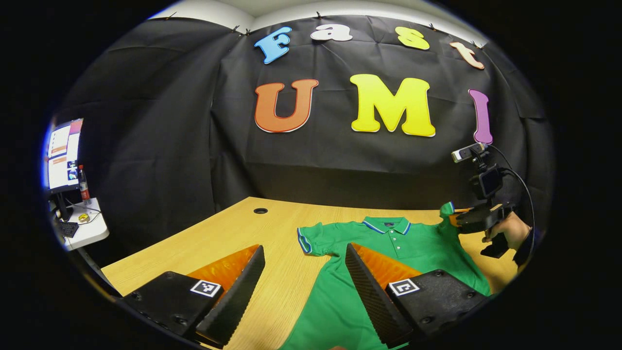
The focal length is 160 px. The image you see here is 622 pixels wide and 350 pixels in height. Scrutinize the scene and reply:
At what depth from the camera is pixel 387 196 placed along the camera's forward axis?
563 millimetres

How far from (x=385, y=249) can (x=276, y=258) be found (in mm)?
274

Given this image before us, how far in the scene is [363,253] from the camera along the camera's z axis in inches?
4.71

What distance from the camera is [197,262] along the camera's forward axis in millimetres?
240

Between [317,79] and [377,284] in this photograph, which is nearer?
[377,284]

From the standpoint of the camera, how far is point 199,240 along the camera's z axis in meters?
0.322

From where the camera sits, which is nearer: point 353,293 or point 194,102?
point 353,293

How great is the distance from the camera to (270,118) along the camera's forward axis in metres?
0.610

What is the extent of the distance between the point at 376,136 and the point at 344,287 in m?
0.551

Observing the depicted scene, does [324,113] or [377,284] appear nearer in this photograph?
[377,284]

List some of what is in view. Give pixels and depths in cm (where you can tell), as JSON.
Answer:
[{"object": "light wooden table", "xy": [228, 233], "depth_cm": 38.6}, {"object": "white side desk", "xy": [87, 228]}, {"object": "small green peak", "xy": [447, 210]}, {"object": "lit monitor", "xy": [62, 155]}, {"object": "small bottle", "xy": [82, 179]}]

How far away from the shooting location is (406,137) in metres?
0.497

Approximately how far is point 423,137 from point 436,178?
199 mm

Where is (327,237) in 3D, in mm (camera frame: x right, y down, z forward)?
(45, 184, 388)

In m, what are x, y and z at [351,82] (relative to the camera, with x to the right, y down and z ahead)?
(0.170, -0.450, 0.520)

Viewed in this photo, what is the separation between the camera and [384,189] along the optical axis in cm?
55.9

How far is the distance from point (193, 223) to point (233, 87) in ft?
2.610

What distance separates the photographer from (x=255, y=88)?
0.604m
